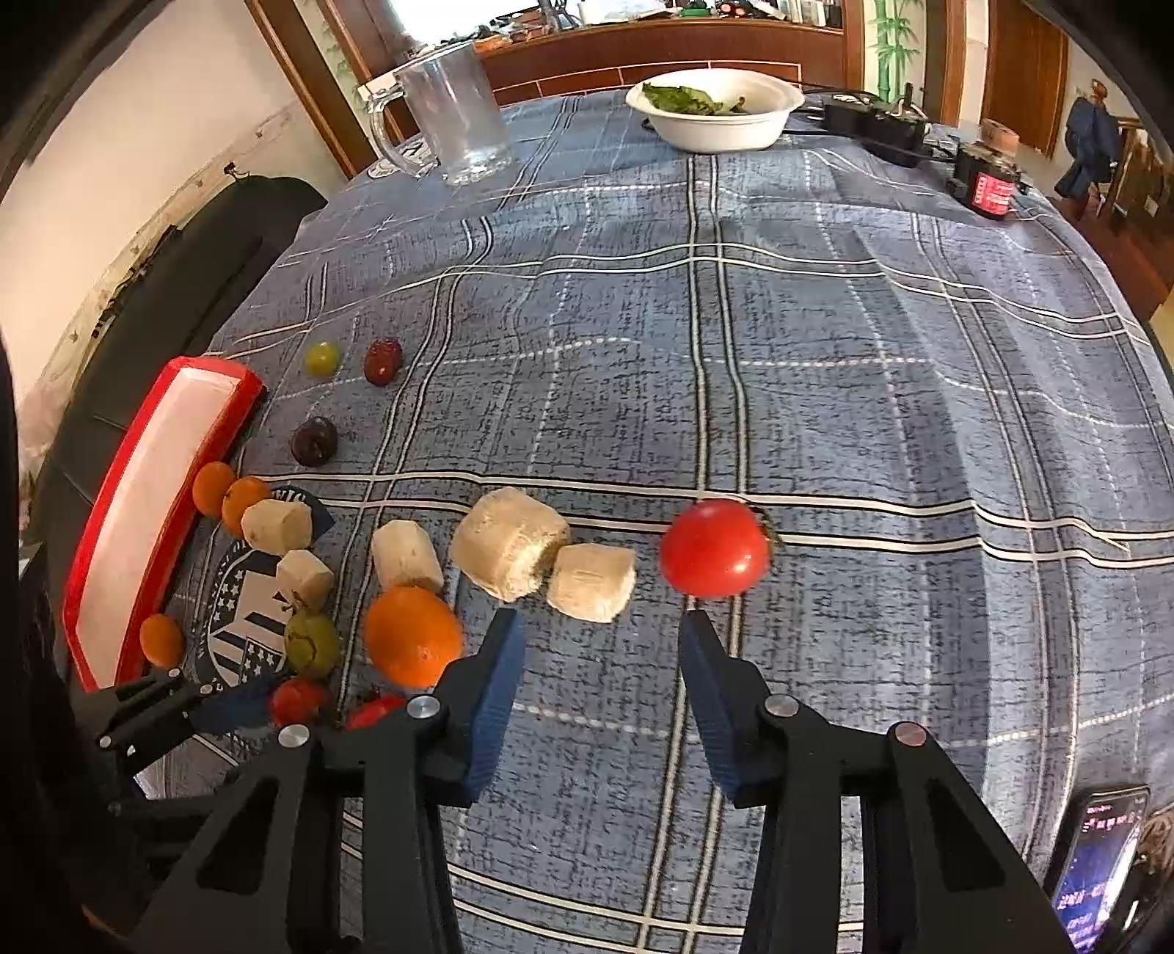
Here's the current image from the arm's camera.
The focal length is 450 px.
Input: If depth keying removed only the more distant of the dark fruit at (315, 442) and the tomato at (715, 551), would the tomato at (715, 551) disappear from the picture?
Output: no
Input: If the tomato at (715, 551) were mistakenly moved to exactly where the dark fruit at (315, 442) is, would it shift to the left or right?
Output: left
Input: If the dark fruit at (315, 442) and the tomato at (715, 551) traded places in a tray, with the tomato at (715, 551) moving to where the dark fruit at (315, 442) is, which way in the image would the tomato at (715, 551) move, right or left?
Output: left
